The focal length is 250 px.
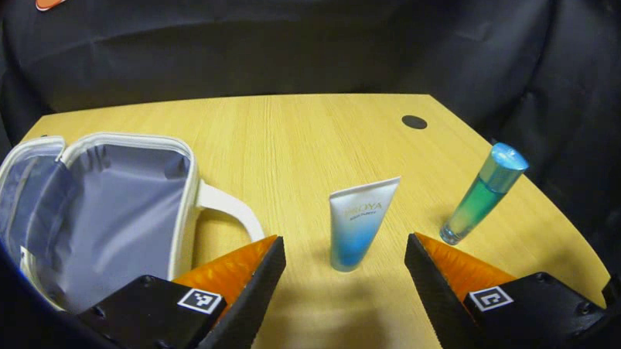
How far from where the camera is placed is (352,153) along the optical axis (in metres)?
0.345

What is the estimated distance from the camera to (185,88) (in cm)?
41.7

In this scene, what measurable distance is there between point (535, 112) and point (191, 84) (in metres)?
0.865

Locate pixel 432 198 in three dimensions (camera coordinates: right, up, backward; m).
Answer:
(0.152, -0.039, -0.282)

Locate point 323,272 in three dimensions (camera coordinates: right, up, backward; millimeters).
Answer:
(9, -104, -213)

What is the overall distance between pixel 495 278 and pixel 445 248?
0.039 metres

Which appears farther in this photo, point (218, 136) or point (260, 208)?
point (218, 136)

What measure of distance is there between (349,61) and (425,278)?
456 mm

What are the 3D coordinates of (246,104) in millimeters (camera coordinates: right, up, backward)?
(-125, 146, -436)

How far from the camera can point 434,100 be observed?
501mm

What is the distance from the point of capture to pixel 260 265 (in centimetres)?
11.6

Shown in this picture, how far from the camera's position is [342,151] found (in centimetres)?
34.9

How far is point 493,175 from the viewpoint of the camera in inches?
6.20

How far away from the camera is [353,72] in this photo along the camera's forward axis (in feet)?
1.483

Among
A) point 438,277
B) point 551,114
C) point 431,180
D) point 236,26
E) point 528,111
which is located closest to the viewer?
point 438,277

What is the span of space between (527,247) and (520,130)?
0.514m

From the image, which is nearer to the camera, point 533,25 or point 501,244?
point 501,244

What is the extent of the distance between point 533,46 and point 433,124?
498 mm

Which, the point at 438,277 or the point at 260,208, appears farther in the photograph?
the point at 260,208

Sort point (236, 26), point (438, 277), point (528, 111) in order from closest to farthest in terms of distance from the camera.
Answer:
point (438, 277) → point (236, 26) → point (528, 111)

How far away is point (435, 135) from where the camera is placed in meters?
0.392

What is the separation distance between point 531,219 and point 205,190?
0.431m

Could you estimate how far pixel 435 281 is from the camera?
90mm
